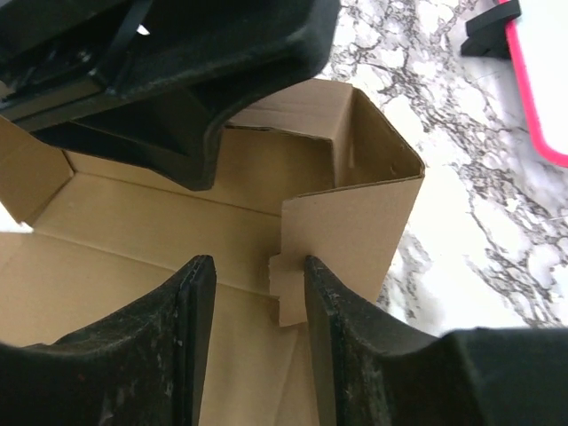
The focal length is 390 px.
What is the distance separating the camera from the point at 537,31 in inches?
9.10

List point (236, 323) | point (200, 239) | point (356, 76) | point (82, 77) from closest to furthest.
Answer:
1. point (82, 77)
2. point (236, 323)
3. point (200, 239)
4. point (356, 76)

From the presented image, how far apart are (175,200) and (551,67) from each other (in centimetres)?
22.9

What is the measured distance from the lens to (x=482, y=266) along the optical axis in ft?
0.697

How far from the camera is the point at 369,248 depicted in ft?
0.500

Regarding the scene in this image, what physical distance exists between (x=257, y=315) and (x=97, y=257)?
0.103 m

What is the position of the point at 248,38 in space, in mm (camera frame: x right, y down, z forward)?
(-7, -33, 73)

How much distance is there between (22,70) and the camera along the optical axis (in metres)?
0.102

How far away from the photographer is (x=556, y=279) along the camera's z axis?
8.15 inches

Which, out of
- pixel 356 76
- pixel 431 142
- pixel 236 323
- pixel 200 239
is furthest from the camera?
pixel 356 76

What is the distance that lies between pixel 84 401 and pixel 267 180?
15.8 centimetres

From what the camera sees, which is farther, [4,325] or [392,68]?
[392,68]

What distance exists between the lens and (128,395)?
6.0 centimetres

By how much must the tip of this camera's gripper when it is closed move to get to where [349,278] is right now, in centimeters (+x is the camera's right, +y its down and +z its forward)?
(3.7, 0.8, 1.5)

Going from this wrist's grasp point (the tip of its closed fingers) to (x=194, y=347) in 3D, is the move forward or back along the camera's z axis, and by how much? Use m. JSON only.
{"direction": "back", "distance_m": 0.044}

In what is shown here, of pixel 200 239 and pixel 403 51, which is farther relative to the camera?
pixel 403 51

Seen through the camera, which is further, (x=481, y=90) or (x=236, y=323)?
(x=481, y=90)

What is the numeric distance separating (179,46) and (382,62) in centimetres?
22.7

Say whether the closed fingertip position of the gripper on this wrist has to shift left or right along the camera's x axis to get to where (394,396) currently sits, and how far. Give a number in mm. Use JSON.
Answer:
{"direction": "right", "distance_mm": 23}

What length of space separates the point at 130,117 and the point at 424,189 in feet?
0.576

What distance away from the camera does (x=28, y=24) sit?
8.8 centimetres

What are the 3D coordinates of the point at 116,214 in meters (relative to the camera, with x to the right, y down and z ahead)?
(-0.104, 0.001, 0.235)

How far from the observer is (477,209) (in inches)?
8.91

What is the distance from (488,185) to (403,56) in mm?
113

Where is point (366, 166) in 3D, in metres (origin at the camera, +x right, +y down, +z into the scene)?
(0.035, -0.020, 0.165)

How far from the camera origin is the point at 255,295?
8.23 inches

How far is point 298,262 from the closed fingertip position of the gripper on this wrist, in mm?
16
